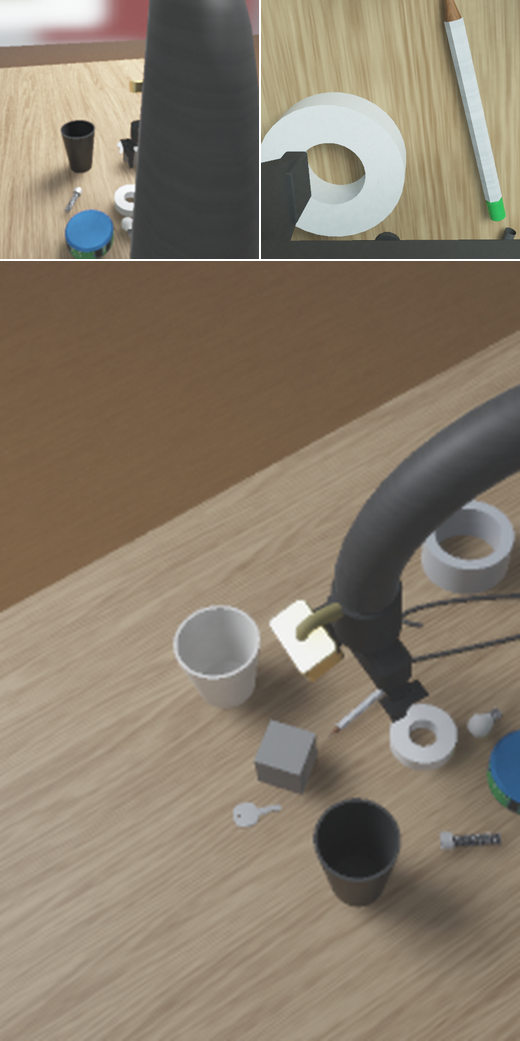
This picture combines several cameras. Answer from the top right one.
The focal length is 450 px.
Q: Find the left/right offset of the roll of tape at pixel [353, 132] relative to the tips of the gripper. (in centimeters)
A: Something like 4.4 cm left.
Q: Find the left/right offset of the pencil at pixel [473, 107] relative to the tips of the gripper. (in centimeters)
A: Something like 1.0 cm right.
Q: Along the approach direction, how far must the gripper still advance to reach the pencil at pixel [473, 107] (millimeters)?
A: Around 69 mm forward.
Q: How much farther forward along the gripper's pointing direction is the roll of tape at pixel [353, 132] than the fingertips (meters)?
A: 0.058 m from the fingertips.
